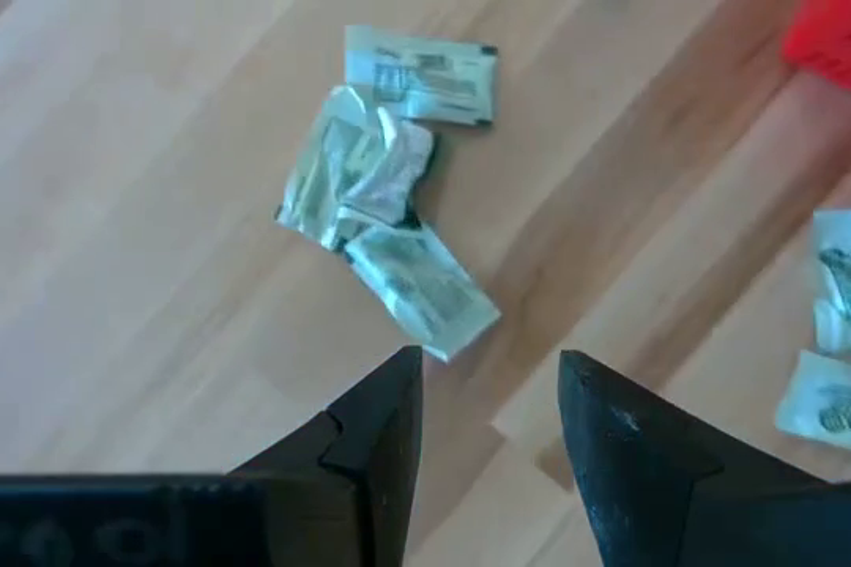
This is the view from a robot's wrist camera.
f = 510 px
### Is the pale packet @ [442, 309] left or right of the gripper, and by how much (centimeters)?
Left 1.4 centimeters.

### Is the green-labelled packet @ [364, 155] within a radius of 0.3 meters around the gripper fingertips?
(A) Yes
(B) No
(A) Yes

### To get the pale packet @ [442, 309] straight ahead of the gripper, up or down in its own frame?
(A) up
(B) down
(B) down

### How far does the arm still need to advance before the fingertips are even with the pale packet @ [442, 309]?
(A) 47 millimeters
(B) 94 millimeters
(B) 94 millimeters

